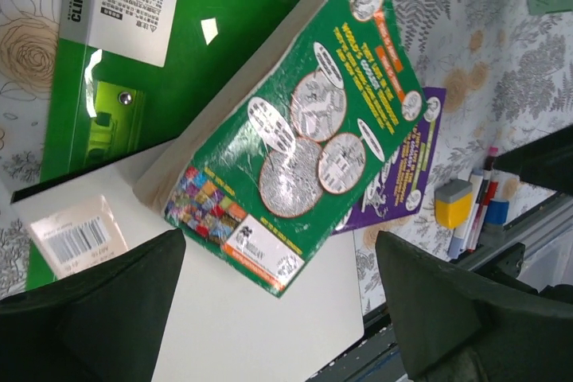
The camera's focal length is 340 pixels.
Question: find the forward offset of the worn book seen at <270, 165> from the fingertips along the approach axis
Measure in meters. Reply in plain English.
Answer: Along the gripper's pointing direction, the worn book seen at <270, 165> lies ahead of the fingertips by 0.071 meters.

Question: how much left or right till im lined up with the worn book seen at <270, 165>
Measure in meters. Reply in plain English.
Answer: The side offset from the fingertips to the worn book seen at <270, 165> works out to 0.006 meters left.

